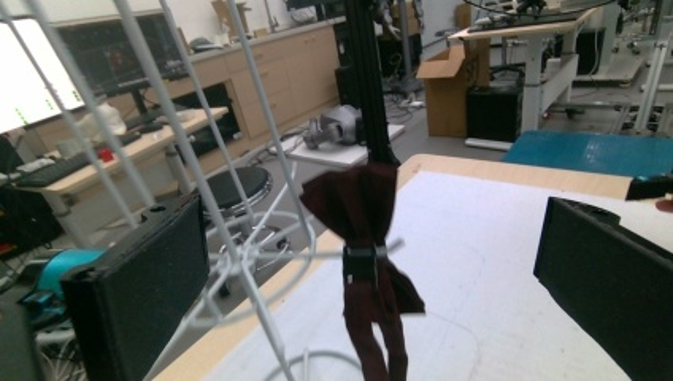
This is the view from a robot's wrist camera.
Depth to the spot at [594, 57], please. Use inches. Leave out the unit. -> 111.2
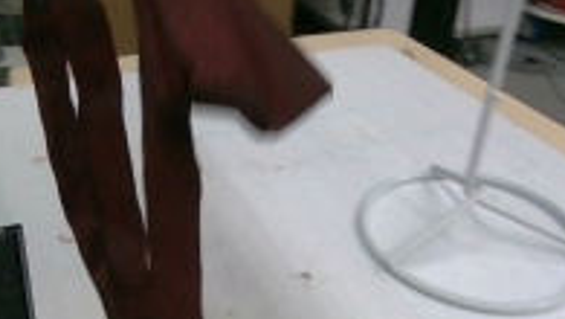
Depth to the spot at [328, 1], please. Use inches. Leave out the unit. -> 98.5
